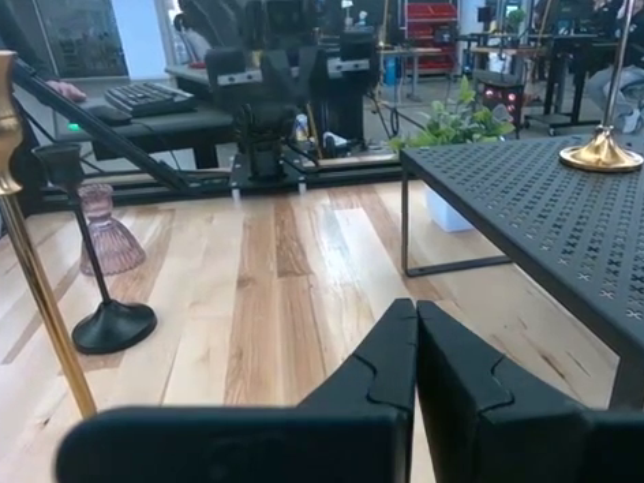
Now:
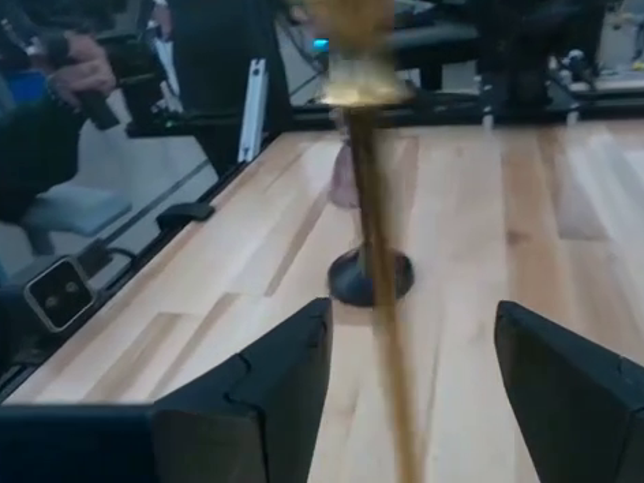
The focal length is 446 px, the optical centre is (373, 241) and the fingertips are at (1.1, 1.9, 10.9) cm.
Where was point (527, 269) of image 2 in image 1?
[249, 303]
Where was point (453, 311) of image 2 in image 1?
[186, 343]
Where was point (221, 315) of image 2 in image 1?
out of view
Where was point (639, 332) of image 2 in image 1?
[318, 332]
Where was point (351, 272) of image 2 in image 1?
[94, 326]
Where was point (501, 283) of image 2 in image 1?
[228, 317]
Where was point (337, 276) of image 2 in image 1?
[82, 334]
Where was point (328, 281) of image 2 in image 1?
[72, 340]
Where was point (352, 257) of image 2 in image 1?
[95, 315]
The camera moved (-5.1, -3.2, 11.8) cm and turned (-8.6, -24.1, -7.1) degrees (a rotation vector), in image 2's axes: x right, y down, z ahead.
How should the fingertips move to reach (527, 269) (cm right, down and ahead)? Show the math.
Same point in image 1: (249, 303)
Lens distortion: small
With the camera's turn undone = (249, 303) rotated by (8.6, 24.1, 7.1) degrees = (438, 230)
Parallax in x = 438 − 527 = -89 px
Pixels from centre = 438 − 373 = 65 px
Depth = (focal length × move right − pixels from centre × move ahead) / parallax = (446 × (-5.1) − 65 × 11.8) / (-89) = (-2274.6 − 767) / (-89) = -3041.6 / (-89) = 34.2 cm
Right of the camera = (x − centre x) × depth / focal length = (527 − 373) × 34.2 / 446 = 11.8 cm
Down from the camera = (y − centre y) × depth / focal length = (269 − 241) × 34.2 / 446 = 2.1 cm
From the fingertips = (right, down, depth) − fingertips = (11.8, 2.1, 34.2) − (1.1, 1.9, 10.9) = (10.7, 0.2, 23.3) cm
Between the fingers? no
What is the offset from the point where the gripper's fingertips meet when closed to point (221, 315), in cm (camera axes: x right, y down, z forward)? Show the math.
Same point in image 1: out of view, so can't triangulate
Depth by eye ≈ 32.8 cm
Right of the camera = (x − centre x) × depth / focal length = (221 − 373) × 32.8 / 446 = -11.2 cm
Down from the camera = (y − centre y) × depth / focal length = (315 − 241) × 32.8 / 446 = 5.4 cm
From the fingertips = (right, down, depth) − fingertips = (-11.2, 5.4, 32.8) − (1.1, 1.9, 10.9) = (-12.3, 3.5, 21.9) cm
Between the fingers? no
